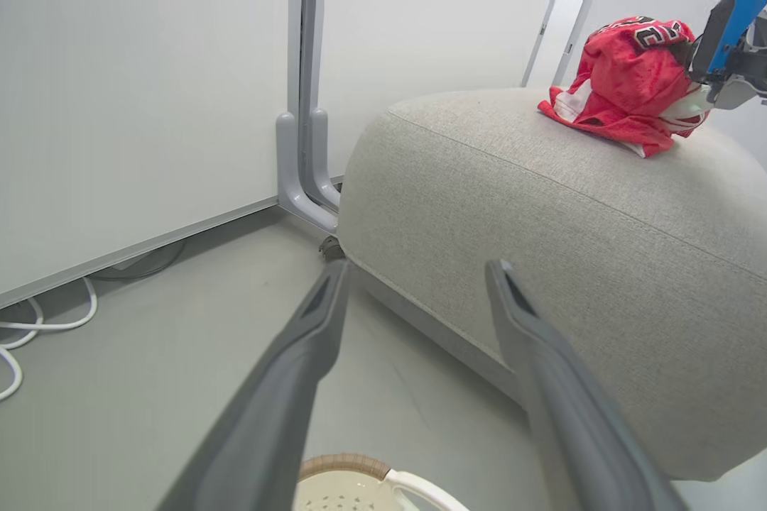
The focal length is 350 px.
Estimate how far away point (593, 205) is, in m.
0.317
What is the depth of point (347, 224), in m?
0.502
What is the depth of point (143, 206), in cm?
47.9
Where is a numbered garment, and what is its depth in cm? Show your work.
Position in the image: (634, 101)
Edges: (603, 136), (686, 25)
Span in pixels = sqrt((686 - 603)**2 + (136 - 25)**2) = 139 px
Physical span ~ 14.1 cm
Depth = focal length * physical span / span in pixels = 350 * 14.1 / 139 = 35.5 cm
